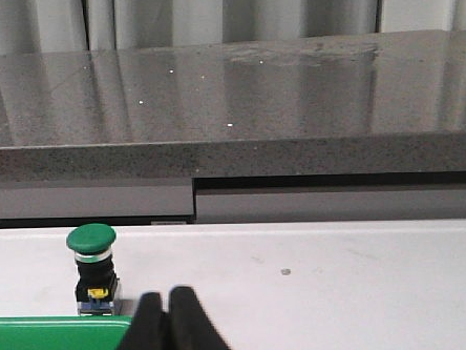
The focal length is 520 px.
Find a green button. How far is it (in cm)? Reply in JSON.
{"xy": [89, 239], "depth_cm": 39.4}
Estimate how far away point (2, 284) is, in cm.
48.6
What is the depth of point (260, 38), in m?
0.991
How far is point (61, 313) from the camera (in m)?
0.440
